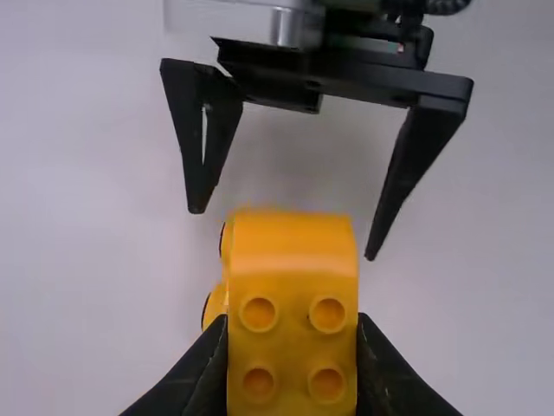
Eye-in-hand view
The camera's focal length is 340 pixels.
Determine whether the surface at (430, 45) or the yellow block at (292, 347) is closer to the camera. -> The yellow block at (292, 347)
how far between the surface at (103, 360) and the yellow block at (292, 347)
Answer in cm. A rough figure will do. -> 19 cm
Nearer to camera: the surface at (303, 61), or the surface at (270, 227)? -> The surface at (270, 227)
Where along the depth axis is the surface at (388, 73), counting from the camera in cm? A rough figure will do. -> 13 cm
